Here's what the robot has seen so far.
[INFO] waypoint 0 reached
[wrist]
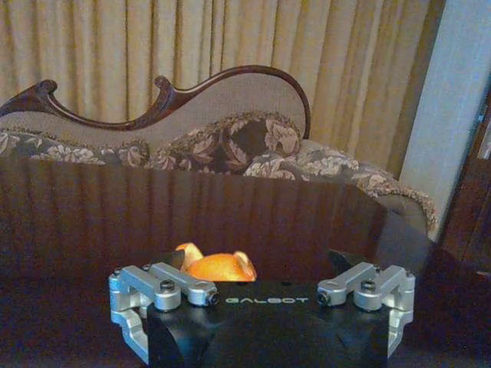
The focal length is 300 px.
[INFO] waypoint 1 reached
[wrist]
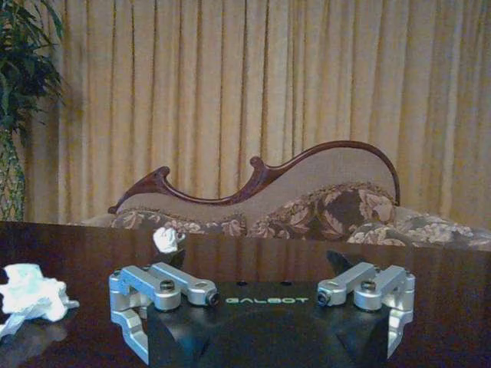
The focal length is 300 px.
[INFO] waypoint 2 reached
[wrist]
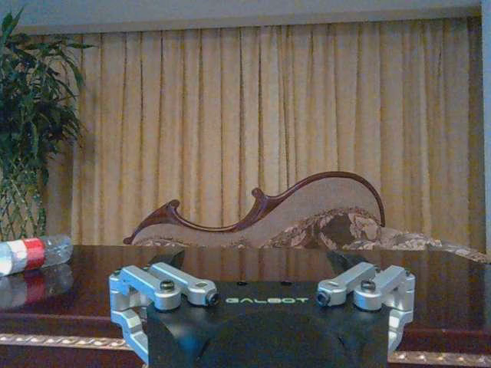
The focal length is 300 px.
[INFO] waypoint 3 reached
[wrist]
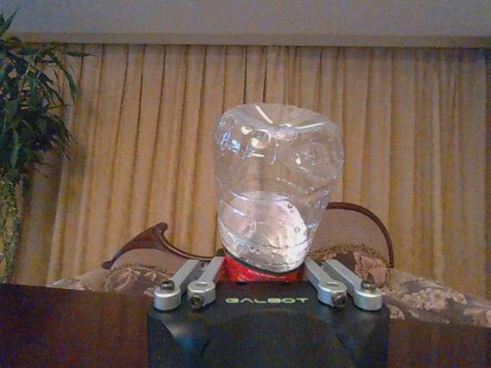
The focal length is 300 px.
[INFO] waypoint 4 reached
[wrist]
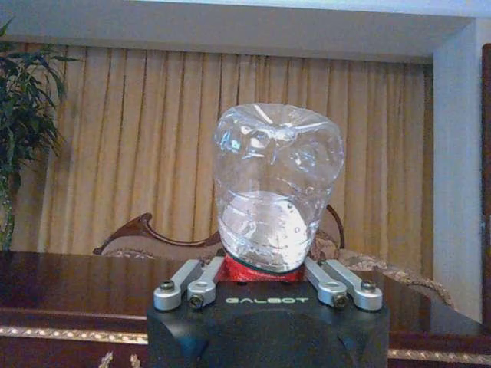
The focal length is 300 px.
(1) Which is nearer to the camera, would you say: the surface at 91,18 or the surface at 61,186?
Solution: That would be the surface at 91,18.
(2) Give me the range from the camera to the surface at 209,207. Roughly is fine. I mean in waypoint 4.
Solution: Around 2600 mm.
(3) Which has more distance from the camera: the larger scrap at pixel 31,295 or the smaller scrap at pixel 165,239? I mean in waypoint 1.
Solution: The farther one is the smaller scrap.
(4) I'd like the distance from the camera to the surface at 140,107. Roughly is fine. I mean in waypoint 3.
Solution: The surface at 140,107 sits about 2494 mm away.
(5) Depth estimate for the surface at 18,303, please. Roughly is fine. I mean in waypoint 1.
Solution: Roughly 266 mm.
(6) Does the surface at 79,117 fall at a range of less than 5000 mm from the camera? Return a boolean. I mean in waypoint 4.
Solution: true
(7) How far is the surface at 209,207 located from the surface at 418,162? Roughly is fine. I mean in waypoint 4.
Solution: Roughly 1910 mm.
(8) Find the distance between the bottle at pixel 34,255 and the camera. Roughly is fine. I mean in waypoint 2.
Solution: Roughly 574 mm.
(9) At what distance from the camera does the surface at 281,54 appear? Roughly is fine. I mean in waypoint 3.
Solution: Its depth is about 2408 mm.
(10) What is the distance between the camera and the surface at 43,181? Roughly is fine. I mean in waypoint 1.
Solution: I'd say 2471 mm.
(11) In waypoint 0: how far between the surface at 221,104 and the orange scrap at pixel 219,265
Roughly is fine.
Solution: 1424 mm or so.
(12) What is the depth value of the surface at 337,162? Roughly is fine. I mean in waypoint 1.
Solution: 1672 mm or so.
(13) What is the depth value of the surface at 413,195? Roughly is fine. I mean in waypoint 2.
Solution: That's 2455 mm.
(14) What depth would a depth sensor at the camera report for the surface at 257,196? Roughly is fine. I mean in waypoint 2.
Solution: It's roughly 2002 mm from the lens.
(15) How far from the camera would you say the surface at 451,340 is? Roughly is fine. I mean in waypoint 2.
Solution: About 345 mm.
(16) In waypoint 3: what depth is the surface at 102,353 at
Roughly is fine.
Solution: About 396 mm from the camera.
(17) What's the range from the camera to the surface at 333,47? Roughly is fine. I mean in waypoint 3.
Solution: Estimated at 2436 mm.
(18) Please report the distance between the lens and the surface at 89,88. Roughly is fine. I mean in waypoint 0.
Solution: The surface at 89,88 sits about 1990 mm away.
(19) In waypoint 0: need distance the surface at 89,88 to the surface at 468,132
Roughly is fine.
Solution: Roughly 2236 mm.
